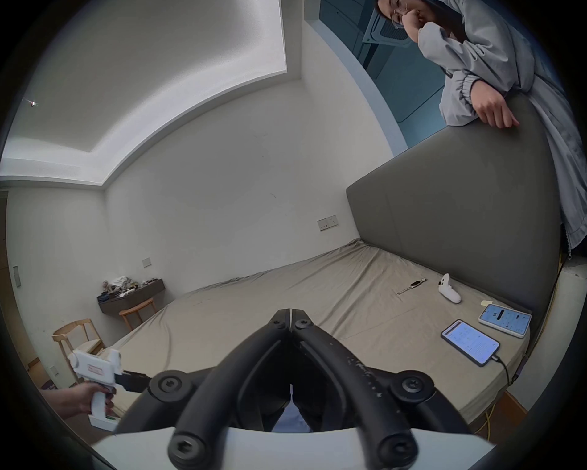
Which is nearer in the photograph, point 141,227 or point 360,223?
point 360,223

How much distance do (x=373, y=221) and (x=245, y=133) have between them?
4.689 ft

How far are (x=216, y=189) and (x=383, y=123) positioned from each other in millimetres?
1499

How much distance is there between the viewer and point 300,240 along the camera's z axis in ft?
5.23

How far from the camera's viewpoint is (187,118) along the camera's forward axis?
145.7 cm

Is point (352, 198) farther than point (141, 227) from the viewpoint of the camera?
No

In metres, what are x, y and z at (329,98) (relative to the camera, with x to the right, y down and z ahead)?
(0.280, -1.066, 1.087)

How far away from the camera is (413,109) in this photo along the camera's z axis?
344.3cm

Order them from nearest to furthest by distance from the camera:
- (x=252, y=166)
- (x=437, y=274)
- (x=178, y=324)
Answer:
(x=437, y=274) → (x=178, y=324) → (x=252, y=166)

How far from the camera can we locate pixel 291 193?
1.56m

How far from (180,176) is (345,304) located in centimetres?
192.8

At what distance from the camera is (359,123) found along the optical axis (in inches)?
34.09

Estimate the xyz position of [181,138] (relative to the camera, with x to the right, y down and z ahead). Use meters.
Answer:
(-1.280, -1.095, 1.532)

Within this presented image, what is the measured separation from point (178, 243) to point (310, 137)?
1.74 metres

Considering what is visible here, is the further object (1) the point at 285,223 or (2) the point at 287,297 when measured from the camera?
(1) the point at 285,223

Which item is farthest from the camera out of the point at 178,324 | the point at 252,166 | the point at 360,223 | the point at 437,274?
the point at 252,166

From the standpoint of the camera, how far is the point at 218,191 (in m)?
1.58

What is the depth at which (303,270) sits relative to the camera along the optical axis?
128.1 centimetres

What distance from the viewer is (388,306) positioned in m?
0.51

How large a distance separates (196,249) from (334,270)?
1392mm

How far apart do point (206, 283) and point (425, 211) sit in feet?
6.26

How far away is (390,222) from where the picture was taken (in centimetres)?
83.7

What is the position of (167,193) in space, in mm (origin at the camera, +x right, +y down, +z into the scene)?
(-1409, -468, 1593)
